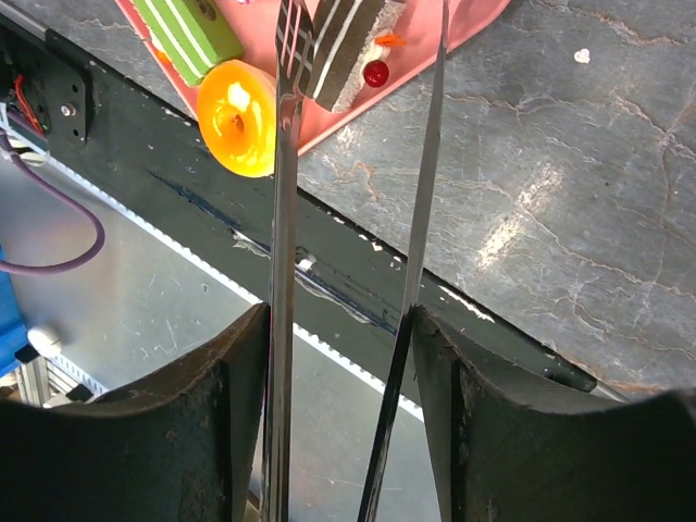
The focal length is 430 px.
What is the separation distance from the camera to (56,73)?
1.117ft

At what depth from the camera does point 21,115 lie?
40.2cm

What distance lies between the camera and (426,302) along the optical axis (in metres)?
0.306

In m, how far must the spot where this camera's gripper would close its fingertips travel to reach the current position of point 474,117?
0.148

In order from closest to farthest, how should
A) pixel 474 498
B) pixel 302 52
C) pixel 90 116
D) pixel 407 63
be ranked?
pixel 474 498 < pixel 302 52 < pixel 407 63 < pixel 90 116

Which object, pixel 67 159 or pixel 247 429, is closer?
pixel 247 429

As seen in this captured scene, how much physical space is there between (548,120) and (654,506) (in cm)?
21.9

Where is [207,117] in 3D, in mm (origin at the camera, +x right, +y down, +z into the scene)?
(-89, -92, 270)

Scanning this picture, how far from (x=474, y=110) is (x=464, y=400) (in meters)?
0.191

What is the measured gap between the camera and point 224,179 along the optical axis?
0.330m

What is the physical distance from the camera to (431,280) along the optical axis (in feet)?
0.970

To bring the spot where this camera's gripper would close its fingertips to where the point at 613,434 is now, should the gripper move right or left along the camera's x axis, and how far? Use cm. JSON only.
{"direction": "right", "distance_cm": 3.0}

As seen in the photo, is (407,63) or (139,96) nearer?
(407,63)

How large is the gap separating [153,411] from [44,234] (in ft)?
1.743

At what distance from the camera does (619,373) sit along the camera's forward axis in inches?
10.67

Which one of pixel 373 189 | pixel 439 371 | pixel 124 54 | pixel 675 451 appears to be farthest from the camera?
pixel 124 54

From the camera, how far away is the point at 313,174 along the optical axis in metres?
0.296

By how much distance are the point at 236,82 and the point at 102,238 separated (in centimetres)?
21.3

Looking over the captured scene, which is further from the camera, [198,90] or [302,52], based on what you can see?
[198,90]

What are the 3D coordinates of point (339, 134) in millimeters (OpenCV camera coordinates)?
(-4, -82, 273)

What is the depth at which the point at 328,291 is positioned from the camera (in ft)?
1.108

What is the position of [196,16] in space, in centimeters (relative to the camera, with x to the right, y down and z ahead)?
(-8.7, -14.2, 24.5)

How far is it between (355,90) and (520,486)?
22.0 centimetres

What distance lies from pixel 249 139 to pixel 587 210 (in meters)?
0.201

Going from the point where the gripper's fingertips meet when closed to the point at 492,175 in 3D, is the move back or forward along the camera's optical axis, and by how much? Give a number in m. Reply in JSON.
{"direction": "forward", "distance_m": 0.096}

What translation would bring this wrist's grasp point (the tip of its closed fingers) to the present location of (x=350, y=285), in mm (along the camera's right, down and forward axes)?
(6, 0, 178)

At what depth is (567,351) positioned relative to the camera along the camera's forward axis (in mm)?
279
